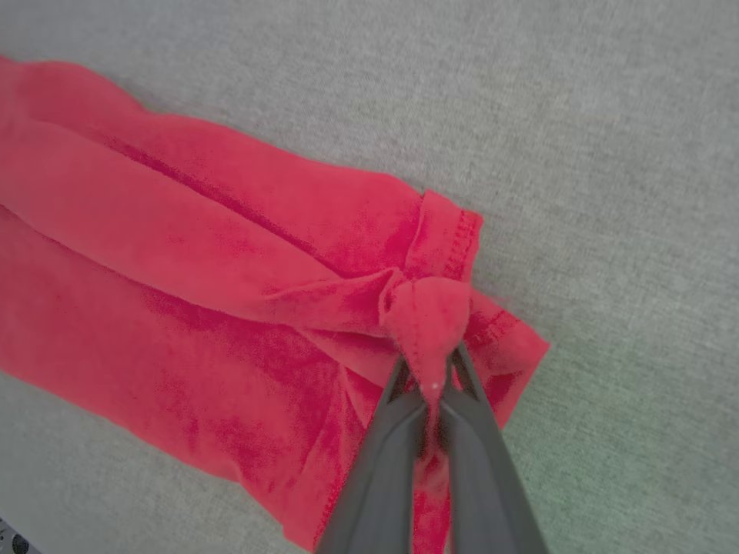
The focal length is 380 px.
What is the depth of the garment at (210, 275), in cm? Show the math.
Actual size ~ 12.1 cm
Opposite edges: (151, 443), (258, 140)
Apparent size = sqrt((258 - 151)**2 + (443 - 140)**2) = 321 px
Distance from the camera = focal length * actual size / apparent size = 380 * 12.1 / 321 = 14.3 cm
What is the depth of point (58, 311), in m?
0.15
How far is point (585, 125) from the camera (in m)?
0.14
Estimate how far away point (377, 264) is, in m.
0.13
